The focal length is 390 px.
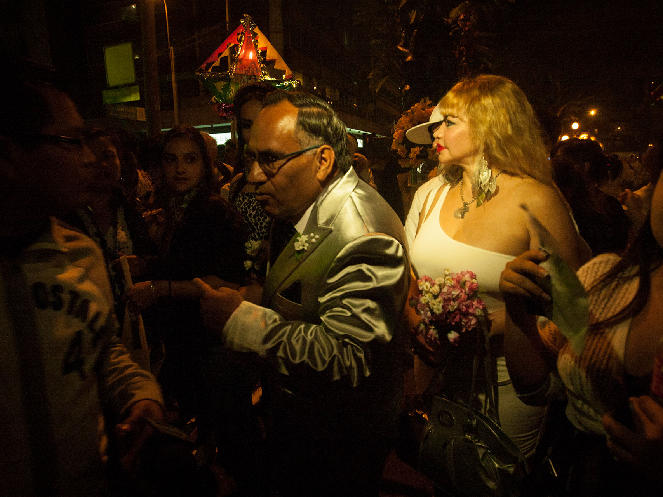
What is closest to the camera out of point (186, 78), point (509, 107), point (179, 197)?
point (509, 107)

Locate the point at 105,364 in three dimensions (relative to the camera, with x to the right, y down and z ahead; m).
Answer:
(-0.92, 0.47, 1.54)

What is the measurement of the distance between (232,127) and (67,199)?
5876mm

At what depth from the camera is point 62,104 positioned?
127 centimetres

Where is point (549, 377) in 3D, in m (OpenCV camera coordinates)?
(0.86, 0.51, 1.55)

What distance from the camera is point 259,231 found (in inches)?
116

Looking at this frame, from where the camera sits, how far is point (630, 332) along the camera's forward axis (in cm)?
125

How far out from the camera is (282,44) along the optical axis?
35.7ft

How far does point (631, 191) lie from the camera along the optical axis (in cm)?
563

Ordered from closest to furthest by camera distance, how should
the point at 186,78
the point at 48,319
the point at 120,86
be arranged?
the point at 48,319
the point at 120,86
the point at 186,78

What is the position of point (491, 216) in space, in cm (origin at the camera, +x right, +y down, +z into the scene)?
(83, -17, 203)

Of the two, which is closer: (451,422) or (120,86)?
(451,422)

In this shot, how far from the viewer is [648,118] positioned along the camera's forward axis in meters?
2.06

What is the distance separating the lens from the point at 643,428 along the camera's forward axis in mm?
1025

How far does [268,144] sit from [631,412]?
166 cm

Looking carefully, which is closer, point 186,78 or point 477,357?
point 477,357

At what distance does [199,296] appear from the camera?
96.9 inches

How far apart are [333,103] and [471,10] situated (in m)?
28.0

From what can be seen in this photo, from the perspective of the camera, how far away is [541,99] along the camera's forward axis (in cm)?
2643

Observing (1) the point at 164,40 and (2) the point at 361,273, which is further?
(1) the point at 164,40

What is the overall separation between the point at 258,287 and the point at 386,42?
4.07 meters

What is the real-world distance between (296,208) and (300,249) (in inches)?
10.6

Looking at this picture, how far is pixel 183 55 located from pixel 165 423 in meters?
29.3
